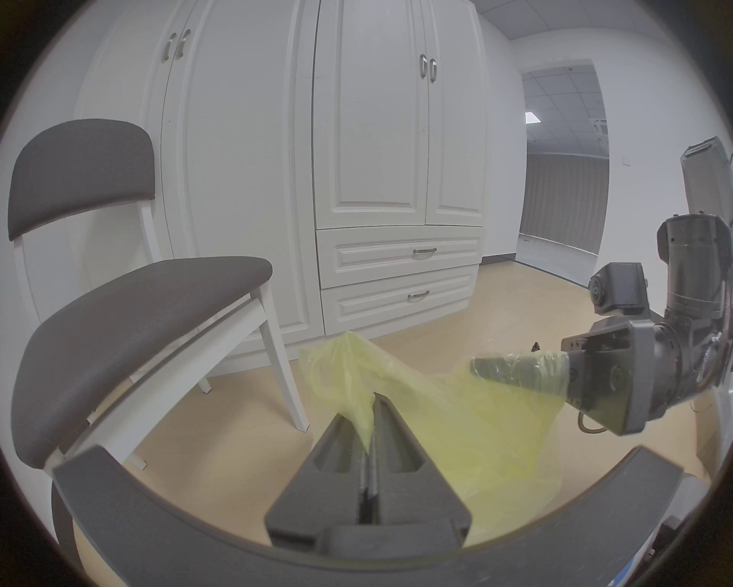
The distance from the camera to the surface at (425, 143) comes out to 563mm.
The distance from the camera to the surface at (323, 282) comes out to 606mm.
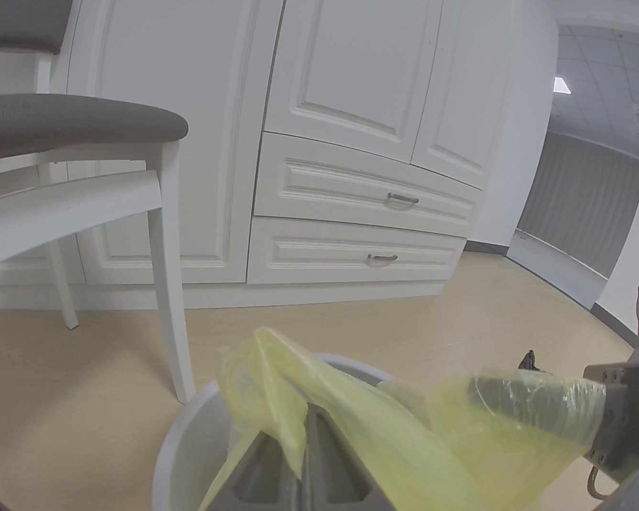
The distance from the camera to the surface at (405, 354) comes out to 610mm.
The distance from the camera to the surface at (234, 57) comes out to 392mm.
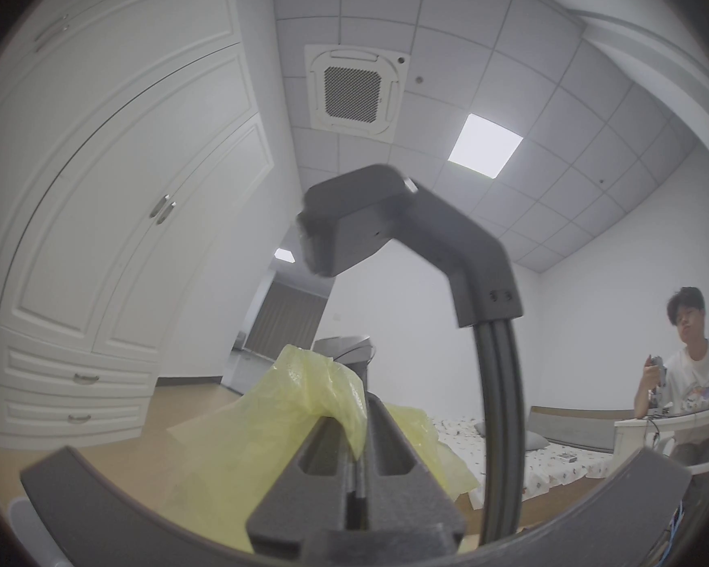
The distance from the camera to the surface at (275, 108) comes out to 1649mm.
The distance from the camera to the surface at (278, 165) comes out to 2119mm.
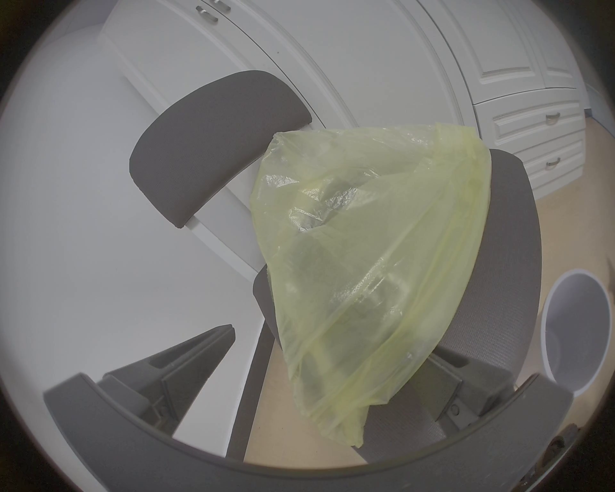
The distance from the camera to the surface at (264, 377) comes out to 616mm.
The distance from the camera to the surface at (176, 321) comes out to 449mm.
